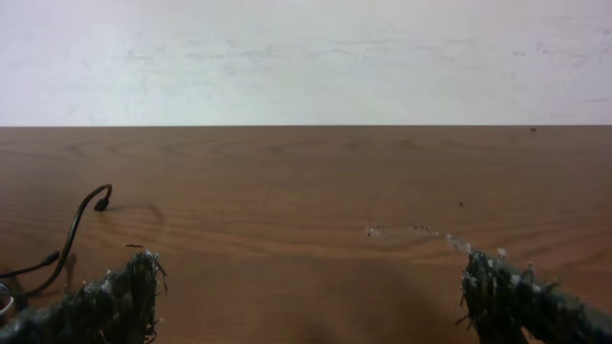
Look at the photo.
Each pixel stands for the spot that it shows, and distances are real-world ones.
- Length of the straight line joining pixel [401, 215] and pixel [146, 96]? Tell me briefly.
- Straight line: 0.531 m.
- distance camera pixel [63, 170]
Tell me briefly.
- Roughly 0.504 m.
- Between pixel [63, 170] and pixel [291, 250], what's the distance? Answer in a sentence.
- It comes to 0.430 m.
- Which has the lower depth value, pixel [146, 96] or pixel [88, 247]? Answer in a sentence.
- Pretty sure it's pixel [88, 247].
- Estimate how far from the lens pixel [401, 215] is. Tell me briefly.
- 0.362 m, roughly.
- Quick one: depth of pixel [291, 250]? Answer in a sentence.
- It's roughly 0.325 m from the lens.
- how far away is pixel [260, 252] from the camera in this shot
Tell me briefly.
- Depth: 0.326 m.
